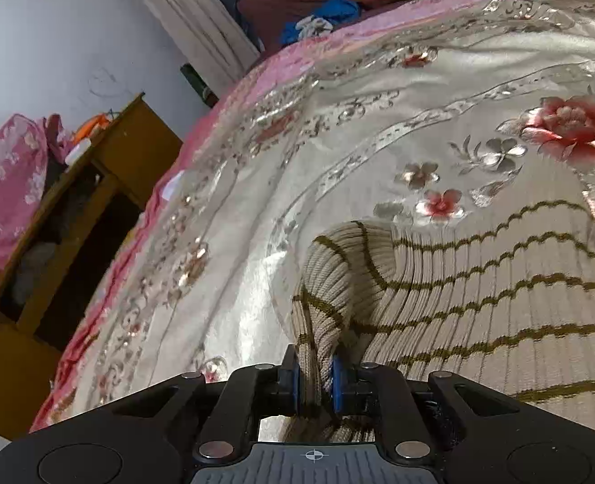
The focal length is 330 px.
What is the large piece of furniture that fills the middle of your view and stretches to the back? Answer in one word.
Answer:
Bed
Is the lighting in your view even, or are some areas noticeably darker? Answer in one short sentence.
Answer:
The lighting is uneven, with the bed fairly bright and the wooden furniture on the left in shadow.
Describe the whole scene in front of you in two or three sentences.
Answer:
My gripper is holding a beige ribbed knit garment with olive-brown stripes over a bed covered in a shiny, pale fabric with red and silvery flowers. To the left is a wooden piece of furniture with open compartments and a pink patterned cloth beside it. A plain pale wall and a hanging light-coloured cloth are in the background, with something blue near the top.
Would you say the floral bedspread at column 360, row 149 sits under 50 centimetres away from the camera? Write 1 for yes and 0 for no.
Answer:
1
